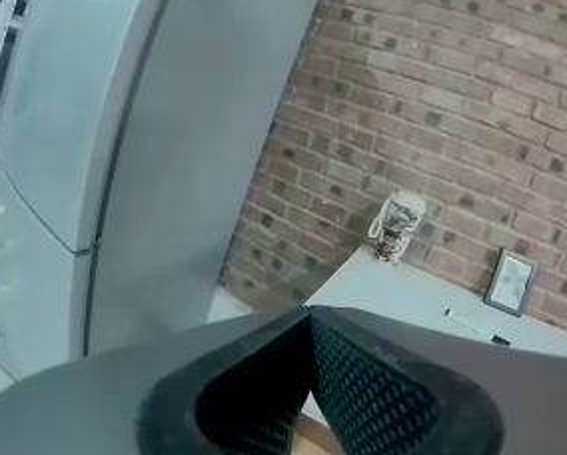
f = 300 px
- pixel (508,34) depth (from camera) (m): 0.565
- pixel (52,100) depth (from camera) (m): 0.432
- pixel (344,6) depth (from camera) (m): 0.733
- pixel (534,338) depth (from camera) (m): 0.568
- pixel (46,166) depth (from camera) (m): 0.459
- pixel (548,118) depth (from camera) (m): 0.573
